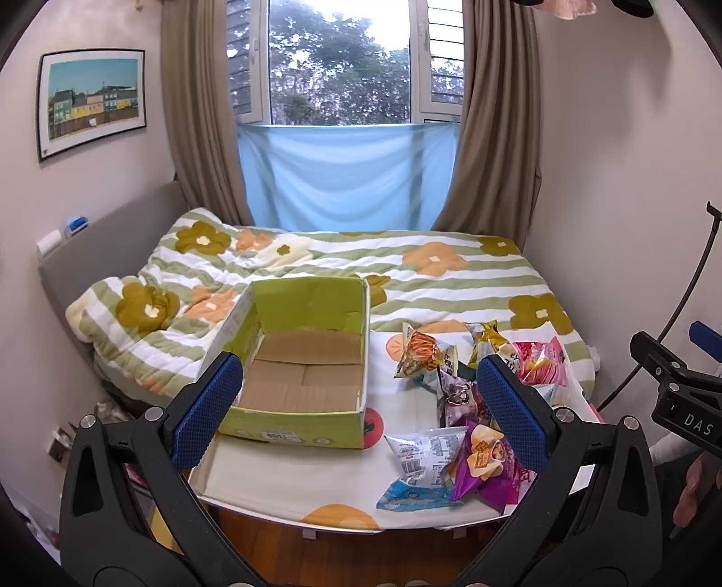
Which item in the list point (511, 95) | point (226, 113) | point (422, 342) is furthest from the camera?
point (226, 113)

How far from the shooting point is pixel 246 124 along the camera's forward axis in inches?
56.73

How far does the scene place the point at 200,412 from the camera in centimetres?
7.1

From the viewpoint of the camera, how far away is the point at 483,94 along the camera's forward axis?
3.587 ft

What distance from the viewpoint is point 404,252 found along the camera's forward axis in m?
1.284

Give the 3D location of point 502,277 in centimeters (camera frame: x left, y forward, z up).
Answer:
(-60.8, 108.1, -0.7)

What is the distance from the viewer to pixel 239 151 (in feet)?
4.712

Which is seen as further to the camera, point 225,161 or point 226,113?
point 225,161

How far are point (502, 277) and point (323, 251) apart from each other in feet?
2.705

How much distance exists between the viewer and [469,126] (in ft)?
3.898

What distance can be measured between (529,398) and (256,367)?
20.61 inches

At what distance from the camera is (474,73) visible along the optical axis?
1054 mm

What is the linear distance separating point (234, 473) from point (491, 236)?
5.066 feet

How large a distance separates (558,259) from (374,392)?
46.19 inches

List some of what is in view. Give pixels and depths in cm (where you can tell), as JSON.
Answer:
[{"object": "grey headboard", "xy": [113, 235]}, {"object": "empty green cardboard box", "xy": [307, 420], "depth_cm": 30.5}, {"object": "green-striped flowered quilt", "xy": [406, 276], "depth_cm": 113.3}]

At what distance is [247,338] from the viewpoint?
51.1cm

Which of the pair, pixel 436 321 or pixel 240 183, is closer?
pixel 436 321

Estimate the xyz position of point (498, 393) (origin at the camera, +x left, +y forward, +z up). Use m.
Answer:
(-0.052, 0.089, -0.044)
